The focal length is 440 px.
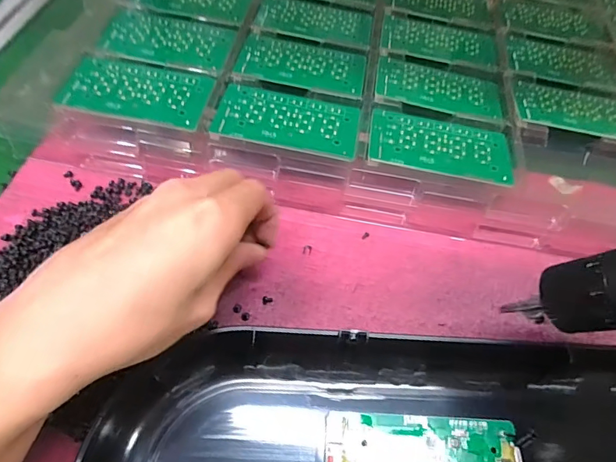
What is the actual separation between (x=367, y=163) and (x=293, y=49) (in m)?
0.138

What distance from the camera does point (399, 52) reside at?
1.278 ft

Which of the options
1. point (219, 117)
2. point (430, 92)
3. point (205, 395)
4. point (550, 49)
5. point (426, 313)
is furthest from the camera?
point (550, 49)

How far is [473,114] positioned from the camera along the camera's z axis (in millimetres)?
355

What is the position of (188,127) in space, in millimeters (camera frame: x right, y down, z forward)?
(-87, -75, 318)

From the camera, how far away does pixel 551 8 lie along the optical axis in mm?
460

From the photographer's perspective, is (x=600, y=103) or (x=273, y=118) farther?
(x=600, y=103)

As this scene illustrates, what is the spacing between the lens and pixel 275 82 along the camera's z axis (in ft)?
1.160

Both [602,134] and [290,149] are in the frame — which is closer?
[290,149]

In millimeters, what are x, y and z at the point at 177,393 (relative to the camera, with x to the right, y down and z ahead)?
(-72, 90, 242)

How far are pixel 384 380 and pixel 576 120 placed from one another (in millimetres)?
267

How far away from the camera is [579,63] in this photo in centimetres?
40.8

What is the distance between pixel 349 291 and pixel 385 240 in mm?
50

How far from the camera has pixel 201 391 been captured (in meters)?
0.247

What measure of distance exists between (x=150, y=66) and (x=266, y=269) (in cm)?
19.4

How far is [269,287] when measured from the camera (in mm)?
292

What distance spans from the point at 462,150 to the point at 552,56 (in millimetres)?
173

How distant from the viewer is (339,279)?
0.300 m

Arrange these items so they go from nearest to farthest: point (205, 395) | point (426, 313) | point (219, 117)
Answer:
1. point (205, 395)
2. point (426, 313)
3. point (219, 117)

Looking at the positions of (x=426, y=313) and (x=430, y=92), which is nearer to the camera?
(x=426, y=313)

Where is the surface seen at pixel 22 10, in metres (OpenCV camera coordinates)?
(-0.286, -0.221, 0.437)

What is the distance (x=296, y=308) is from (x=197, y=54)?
9.07 inches

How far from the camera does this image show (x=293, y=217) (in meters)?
0.327
